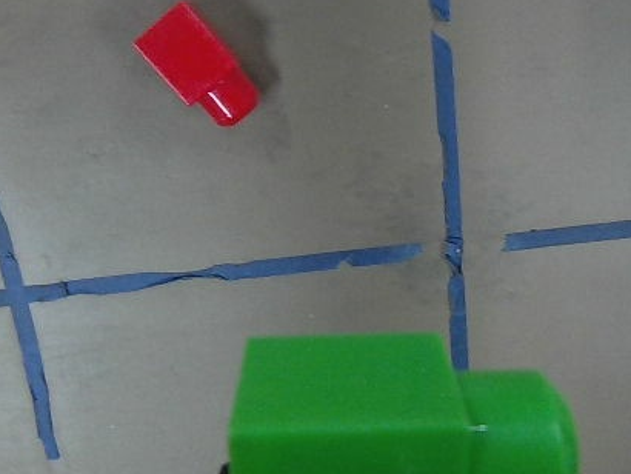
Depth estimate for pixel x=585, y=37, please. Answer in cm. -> 35.9
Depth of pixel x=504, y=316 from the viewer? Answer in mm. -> 402
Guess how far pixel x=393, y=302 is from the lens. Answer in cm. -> 39.8
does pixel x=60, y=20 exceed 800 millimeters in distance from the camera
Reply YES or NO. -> NO
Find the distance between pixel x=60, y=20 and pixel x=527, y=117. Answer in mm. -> 237
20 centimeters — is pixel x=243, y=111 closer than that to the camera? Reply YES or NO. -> NO
